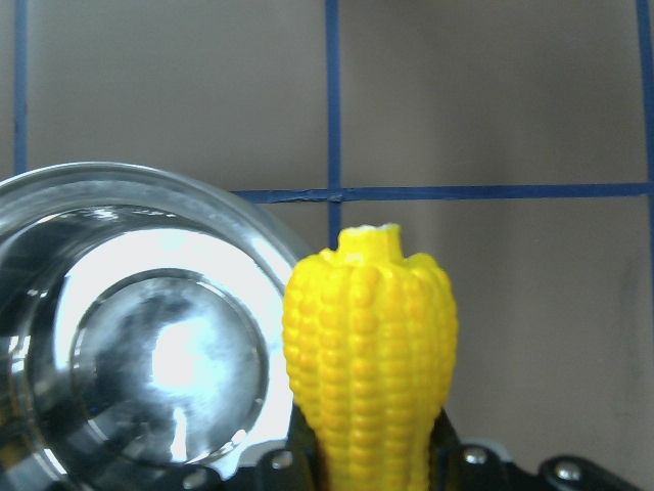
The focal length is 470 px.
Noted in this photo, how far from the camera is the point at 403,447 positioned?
12.6cm

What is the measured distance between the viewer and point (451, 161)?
1.183 feet

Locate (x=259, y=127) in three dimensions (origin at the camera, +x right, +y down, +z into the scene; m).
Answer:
(-0.053, -0.092, 0.364)

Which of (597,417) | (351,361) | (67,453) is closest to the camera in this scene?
(351,361)

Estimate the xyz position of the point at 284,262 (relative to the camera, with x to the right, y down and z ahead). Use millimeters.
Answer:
(-21, 7, 228)

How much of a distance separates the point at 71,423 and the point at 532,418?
0.325 meters

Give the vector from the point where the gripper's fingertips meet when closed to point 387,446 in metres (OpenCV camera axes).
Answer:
(0.003, -0.005, -0.035)

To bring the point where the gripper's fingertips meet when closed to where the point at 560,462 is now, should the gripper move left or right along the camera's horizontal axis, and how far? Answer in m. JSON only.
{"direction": "right", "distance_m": 0.041}

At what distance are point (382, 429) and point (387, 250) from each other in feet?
0.155

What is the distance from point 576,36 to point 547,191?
0.122 metres

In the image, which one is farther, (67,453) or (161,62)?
(161,62)

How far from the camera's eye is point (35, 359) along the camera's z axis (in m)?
0.303

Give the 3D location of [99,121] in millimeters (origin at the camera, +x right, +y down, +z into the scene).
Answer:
(-177, -98, 367)

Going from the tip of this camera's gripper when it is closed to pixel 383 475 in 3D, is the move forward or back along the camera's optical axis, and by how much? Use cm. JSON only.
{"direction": "back", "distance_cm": 3.3}

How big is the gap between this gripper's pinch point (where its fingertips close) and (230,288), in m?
0.178

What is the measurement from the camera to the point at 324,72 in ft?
1.196

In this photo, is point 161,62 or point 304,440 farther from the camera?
point 161,62

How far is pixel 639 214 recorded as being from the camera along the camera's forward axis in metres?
0.356

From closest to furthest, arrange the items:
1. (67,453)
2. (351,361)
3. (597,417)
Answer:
1. (351,361)
2. (67,453)
3. (597,417)

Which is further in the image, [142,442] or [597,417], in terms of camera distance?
[597,417]

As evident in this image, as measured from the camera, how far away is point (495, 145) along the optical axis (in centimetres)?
36.0

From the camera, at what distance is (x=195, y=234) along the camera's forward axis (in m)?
0.304

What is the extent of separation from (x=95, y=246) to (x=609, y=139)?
1.224 ft

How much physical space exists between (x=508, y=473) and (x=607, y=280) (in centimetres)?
30.1

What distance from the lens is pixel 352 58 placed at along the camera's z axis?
0.364m

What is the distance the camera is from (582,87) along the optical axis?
36.0 cm

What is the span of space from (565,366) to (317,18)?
0.324 m
